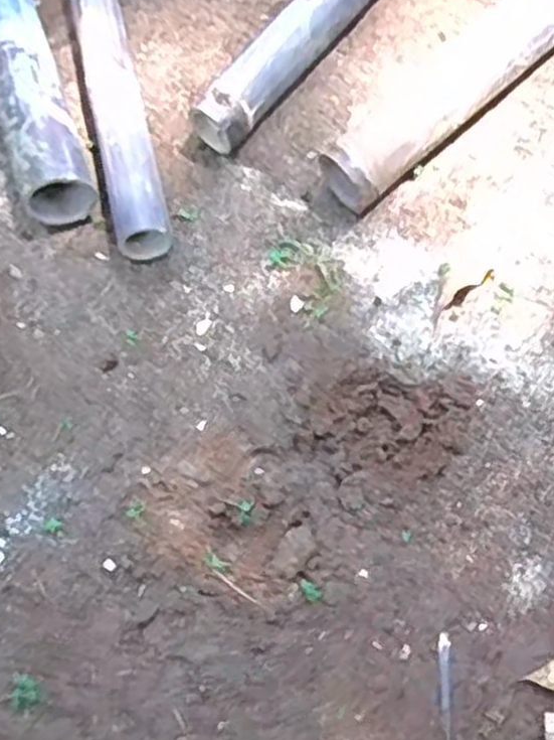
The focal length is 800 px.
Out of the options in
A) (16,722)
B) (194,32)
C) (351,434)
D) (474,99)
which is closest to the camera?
(16,722)

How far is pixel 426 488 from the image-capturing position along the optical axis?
746 millimetres

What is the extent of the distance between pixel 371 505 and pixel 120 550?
234 millimetres

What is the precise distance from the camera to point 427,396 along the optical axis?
0.776 meters

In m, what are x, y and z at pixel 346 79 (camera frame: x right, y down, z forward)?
(0.082, -0.326, 0.937)

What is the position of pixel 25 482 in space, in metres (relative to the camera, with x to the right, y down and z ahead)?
(-0.232, 0.108, 0.772)

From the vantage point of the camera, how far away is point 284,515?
0.743 m

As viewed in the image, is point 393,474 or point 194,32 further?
point 194,32

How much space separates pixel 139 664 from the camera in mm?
694

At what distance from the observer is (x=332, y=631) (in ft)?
2.275

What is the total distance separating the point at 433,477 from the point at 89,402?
0.344 m

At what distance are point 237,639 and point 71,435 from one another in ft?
0.836

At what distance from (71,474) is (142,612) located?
0.148 metres

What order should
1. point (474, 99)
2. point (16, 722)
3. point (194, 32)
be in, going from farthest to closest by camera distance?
point (194, 32)
point (474, 99)
point (16, 722)

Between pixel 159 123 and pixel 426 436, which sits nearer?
pixel 426 436

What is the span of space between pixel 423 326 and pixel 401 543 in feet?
0.735

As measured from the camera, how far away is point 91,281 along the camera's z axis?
0.865 meters

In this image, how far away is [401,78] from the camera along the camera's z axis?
3.016 feet

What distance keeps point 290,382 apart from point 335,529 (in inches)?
6.01

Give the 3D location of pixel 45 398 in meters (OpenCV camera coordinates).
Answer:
(-0.223, 0.031, 0.815)

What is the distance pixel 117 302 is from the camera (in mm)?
856

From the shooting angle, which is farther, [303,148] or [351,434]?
[303,148]

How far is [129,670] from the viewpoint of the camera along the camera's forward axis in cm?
69.3
